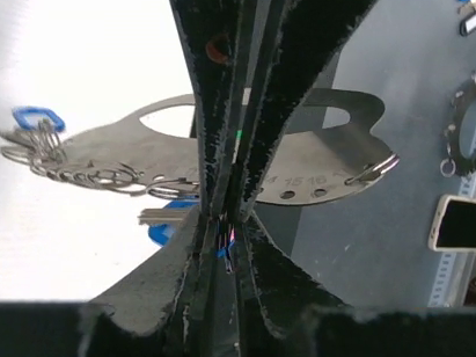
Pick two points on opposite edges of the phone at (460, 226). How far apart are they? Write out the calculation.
True span ≈ 8.1 cm
Edge pixels: (456, 251), (466, 197)
Apparent span = √((466 − 456)² + (251 − 197)²) = 55 px
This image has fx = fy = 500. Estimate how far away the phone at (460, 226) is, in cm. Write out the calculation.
Distance from the camera = focal length × true span ÷ apparent span = 500 × 8.1 ÷ 55 = 73.6 cm
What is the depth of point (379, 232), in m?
0.62
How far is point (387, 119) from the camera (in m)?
0.58
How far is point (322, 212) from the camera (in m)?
0.54
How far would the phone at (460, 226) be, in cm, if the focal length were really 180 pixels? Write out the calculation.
Distance from the camera = focal length × true span ÷ apparent span = 180 × 8.1 ÷ 55 = 26.5 cm
